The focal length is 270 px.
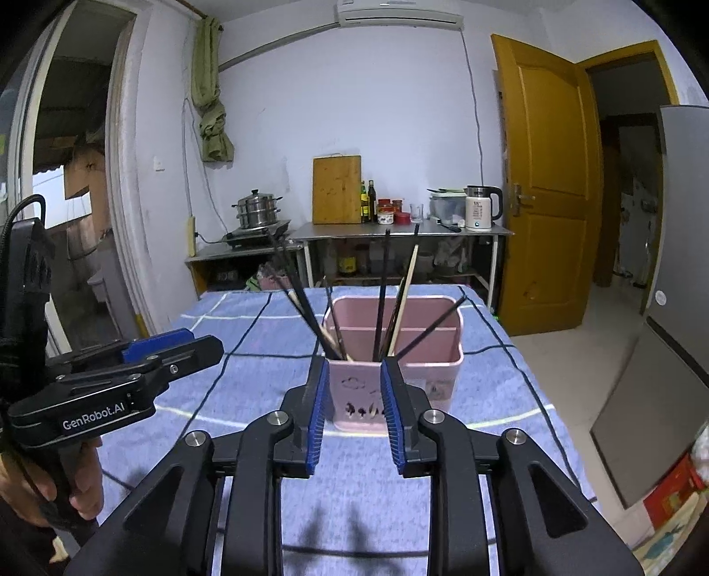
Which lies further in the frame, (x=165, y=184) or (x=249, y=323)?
(x=165, y=184)

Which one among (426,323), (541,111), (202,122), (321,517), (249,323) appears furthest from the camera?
(202,122)

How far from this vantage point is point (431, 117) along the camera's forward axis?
1.410 m

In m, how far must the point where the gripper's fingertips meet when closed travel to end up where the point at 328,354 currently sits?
0.164

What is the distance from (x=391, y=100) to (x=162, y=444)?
6.272 feet

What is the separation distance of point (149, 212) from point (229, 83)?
1.136 m

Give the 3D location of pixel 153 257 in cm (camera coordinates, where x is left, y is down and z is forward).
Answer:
(102.0, -21.0, 112.0)

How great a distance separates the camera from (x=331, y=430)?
31.1cm

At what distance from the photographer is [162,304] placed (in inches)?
47.91

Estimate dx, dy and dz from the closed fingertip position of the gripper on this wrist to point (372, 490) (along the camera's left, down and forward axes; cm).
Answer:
(-2.0, 16.0, 10.0)

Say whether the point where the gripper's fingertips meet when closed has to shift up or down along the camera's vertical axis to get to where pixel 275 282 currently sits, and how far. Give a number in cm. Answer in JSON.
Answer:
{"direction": "up", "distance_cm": 12.0}

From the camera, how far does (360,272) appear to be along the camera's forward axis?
5.639 ft

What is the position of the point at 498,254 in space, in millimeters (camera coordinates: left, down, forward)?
(-862, -259, 1433)

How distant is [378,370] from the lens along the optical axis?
265 mm

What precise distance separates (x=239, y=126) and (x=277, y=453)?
202.0 centimetres

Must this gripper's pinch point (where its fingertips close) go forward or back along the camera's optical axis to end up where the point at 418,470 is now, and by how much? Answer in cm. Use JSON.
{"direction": "back", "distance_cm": 6.3}

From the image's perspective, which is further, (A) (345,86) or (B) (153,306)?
(A) (345,86)

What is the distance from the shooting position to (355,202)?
159.9cm

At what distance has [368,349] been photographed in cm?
30.9

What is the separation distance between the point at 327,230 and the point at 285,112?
2.977 feet

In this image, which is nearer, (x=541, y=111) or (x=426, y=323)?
(x=426, y=323)

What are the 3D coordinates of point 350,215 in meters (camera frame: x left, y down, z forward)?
(0.008, -0.512, 1.630)

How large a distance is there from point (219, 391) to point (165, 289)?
3.867 feet

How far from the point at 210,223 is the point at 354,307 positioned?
1.645m

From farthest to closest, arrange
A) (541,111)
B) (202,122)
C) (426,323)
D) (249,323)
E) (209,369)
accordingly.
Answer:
(202,122), (541,111), (249,323), (209,369), (426,323)

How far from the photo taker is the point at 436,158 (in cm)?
151.9

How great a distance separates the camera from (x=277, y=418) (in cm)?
7.8
